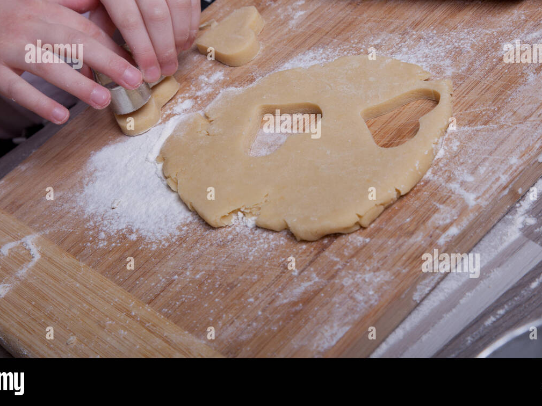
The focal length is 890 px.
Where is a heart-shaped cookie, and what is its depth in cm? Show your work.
Pixel: (233, 37)
Edges: (203, 54), (262, 18)
Size in pixels = √((262 − 203)² + (54 − 18)²) = 69 px
Actual size ≈ 4.6 cm
Depth = focal length × actual size ÷ size in pixels = 890 × 4.6 ÷ 69 = 59.3 cm
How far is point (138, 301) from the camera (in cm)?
49.5
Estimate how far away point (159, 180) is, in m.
0.542
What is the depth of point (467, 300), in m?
0.466
